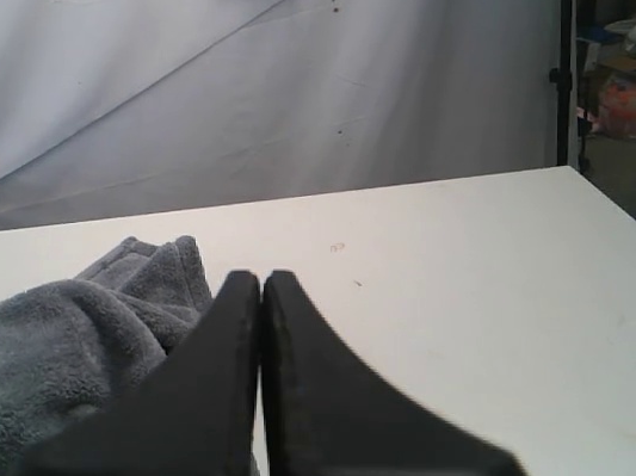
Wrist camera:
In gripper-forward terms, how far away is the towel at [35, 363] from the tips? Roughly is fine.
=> 19 centimetres
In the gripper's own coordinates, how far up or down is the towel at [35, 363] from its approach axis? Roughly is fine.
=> down: 15 centimetres
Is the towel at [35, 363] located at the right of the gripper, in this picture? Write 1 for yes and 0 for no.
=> 0
